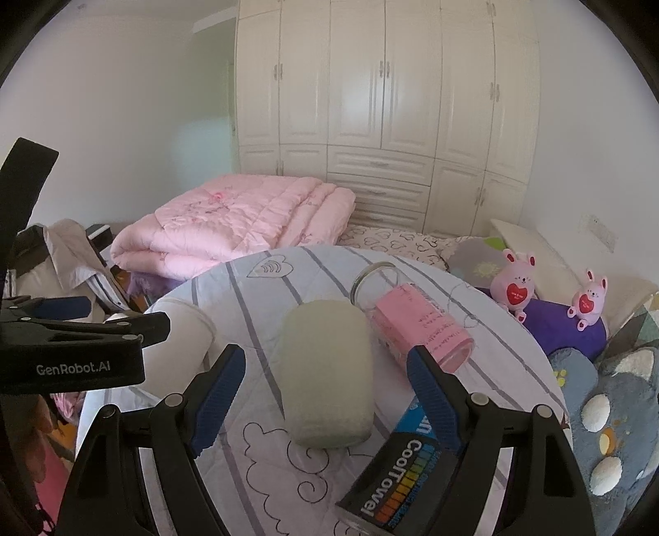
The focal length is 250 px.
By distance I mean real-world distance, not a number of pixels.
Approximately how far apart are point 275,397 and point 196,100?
3218mm

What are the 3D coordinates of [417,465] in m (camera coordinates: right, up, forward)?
(0.052, -0.101, 0.108)

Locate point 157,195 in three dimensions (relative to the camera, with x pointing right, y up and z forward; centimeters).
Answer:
(-171.1, 90.3, 209.5)

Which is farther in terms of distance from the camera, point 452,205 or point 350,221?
point 350,221

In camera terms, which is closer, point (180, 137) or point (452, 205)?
point (452, 205)

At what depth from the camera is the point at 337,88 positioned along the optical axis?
1.40m

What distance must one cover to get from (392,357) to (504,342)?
0.15 meters

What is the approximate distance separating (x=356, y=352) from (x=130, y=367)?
0.14 m

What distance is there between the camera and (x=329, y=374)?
160mm

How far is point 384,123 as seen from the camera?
4.832ft

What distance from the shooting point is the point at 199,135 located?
2341 mm

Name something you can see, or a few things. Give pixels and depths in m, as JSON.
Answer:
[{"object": "dark CoolTowel can", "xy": [395, 490], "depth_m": 0.098}, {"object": "pink label", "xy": [412, 322], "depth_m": 0.209}, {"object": "pale green frosted cup", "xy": [325, 371], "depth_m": 0.162}]

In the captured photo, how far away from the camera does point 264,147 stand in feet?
5.86

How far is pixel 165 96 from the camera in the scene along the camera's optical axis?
5.538ft

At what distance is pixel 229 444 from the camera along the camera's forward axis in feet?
0.54

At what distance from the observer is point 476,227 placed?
1655 mm

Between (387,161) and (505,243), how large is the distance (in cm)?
98.0

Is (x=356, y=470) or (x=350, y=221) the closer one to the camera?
(x=356, y=470)
